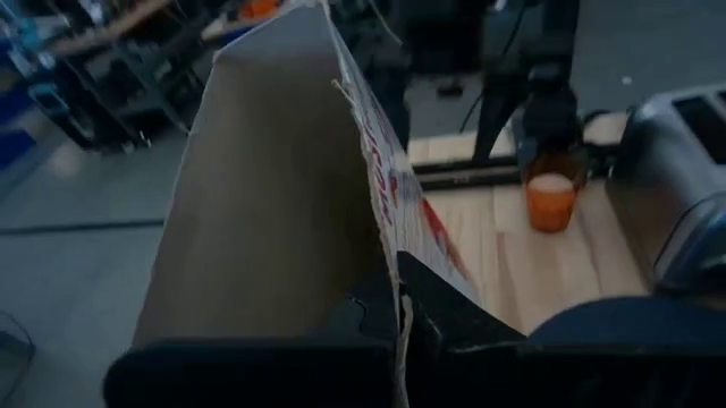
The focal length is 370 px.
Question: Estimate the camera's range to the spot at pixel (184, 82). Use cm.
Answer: 386.8

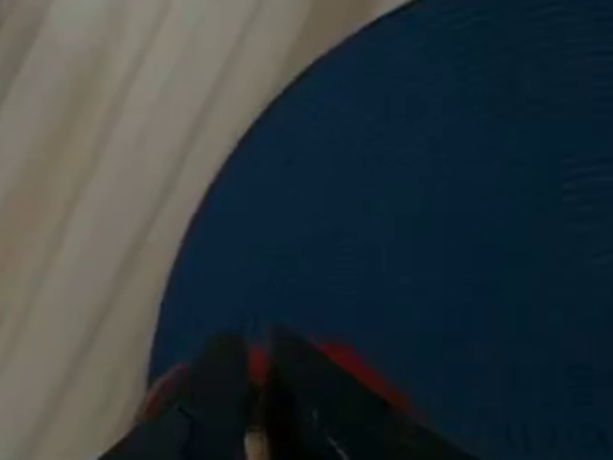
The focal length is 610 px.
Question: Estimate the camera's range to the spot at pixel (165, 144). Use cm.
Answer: 26.7

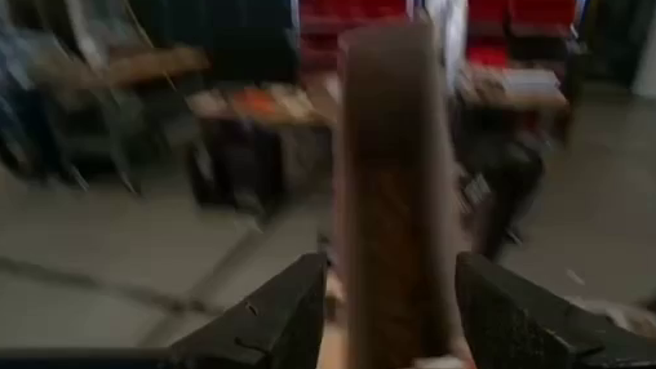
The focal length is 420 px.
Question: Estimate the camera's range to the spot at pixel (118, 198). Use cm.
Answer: 371.7

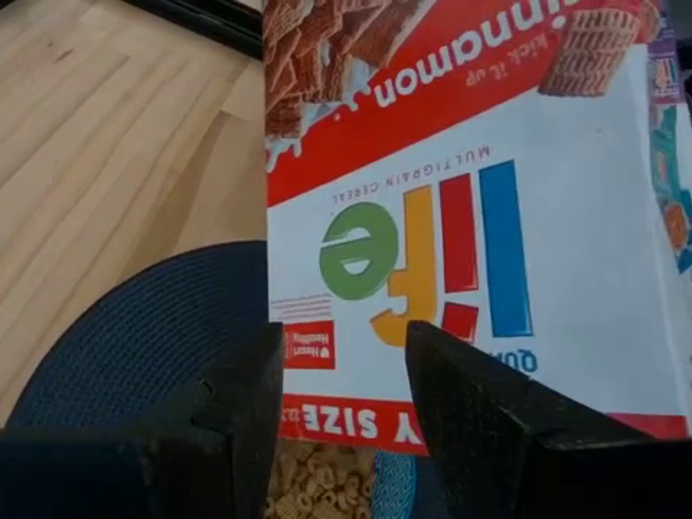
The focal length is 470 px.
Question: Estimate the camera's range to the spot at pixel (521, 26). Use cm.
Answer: 18.7

